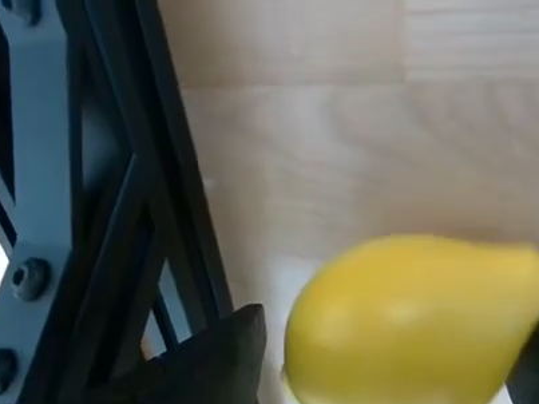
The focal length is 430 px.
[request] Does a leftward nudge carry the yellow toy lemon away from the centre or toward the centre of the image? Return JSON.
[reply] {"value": "toward the centre"}
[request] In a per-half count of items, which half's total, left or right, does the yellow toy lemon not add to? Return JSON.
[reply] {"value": "left"}
